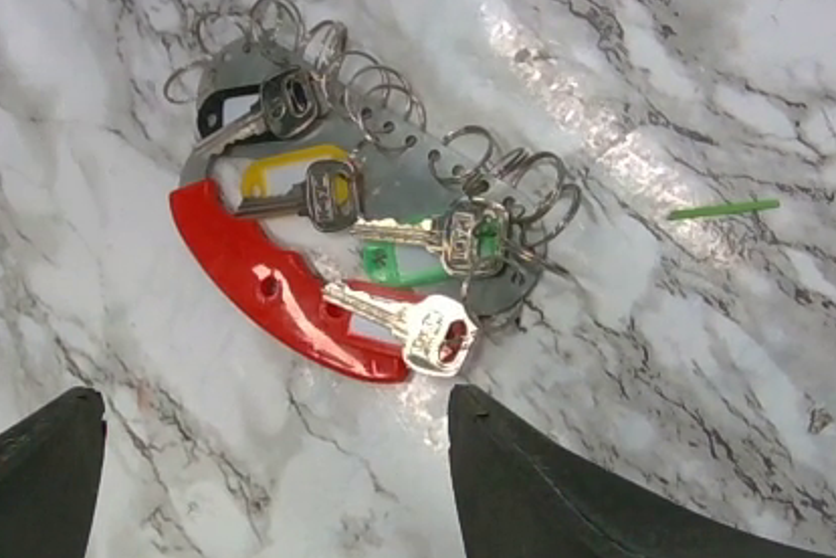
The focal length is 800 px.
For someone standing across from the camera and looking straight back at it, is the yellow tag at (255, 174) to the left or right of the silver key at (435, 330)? right
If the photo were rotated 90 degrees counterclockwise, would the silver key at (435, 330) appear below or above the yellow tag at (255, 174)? above
